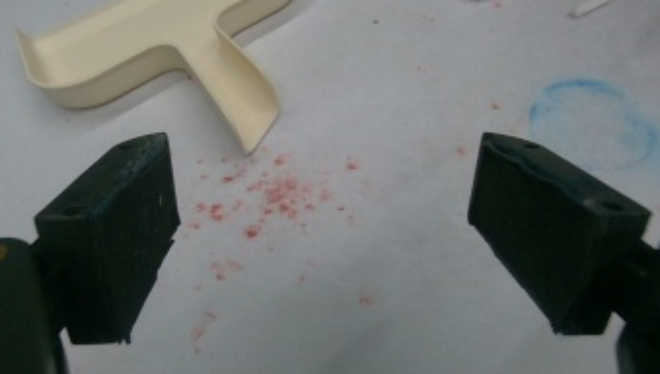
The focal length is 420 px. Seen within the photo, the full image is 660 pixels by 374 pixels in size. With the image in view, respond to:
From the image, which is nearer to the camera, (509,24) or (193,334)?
(193,334)

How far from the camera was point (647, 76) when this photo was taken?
0.620 feet

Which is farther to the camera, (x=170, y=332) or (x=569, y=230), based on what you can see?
(x=170, y=332)

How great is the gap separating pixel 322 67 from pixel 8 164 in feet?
0.568

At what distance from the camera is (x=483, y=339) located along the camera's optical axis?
0.140 m

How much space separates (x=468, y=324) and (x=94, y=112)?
0.212m

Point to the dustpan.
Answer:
[172, 36]

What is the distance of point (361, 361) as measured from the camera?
141 millimetres

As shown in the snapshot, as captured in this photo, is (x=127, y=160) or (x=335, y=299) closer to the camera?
(x=127, y=160)

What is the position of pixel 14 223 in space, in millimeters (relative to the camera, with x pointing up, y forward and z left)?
(-17, 189, 150)

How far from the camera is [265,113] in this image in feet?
0.670

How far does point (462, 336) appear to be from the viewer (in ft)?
0.464

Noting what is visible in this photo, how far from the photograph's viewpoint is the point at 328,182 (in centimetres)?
18.0

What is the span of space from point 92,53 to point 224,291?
0.613 ft

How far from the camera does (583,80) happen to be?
0.631 ft

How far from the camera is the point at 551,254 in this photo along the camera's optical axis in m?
0.085

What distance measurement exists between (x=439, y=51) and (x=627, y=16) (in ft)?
0.291

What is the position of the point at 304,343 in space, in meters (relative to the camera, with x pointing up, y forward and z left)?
(-0.054, 0.146, 0.009)
